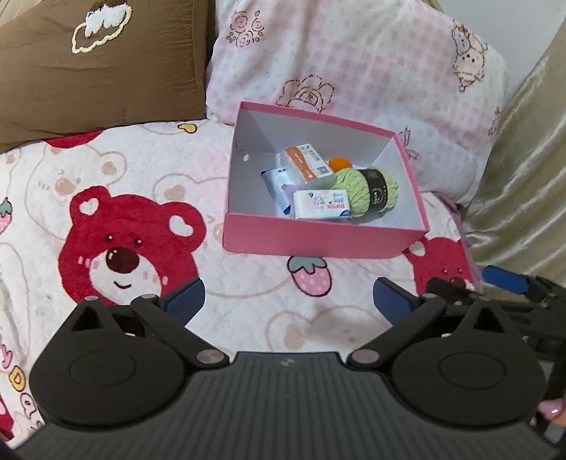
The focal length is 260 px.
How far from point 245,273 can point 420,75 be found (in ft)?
1.525

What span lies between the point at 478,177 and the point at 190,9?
0.712 metres

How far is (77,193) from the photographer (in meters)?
0.349

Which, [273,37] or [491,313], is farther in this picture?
[273,37]

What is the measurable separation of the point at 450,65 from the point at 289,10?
321 millimetres

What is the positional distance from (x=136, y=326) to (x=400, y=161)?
45.5 centimetres

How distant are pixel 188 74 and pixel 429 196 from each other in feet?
1.841

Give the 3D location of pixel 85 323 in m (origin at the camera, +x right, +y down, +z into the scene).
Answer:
(-0.073, 0.038, 0.069)

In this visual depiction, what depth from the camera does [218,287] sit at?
1.134ft

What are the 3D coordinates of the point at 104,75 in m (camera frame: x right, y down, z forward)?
(-0.332, -0.260, 0.345)

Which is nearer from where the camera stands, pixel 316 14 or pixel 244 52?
pixel 316 14

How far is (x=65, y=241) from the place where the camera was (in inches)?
11.93

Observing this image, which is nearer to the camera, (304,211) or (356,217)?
(304,211)

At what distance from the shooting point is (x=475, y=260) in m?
0.698

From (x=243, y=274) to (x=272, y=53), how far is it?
37.1 cm

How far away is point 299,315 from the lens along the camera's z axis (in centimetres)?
35.0

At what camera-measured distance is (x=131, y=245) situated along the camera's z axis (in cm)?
33.5

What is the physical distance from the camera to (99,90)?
1.169 ft

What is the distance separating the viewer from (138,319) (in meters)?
0.079

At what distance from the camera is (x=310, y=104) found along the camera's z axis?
0.454 meters

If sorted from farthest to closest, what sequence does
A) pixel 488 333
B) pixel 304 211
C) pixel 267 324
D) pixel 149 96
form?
pixel 149 96 > pixel 304 211 > pixel 267 324 > pixel 488 333

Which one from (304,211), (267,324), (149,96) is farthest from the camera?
(149,96)

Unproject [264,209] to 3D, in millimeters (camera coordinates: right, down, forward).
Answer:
(-34, -14, 425)
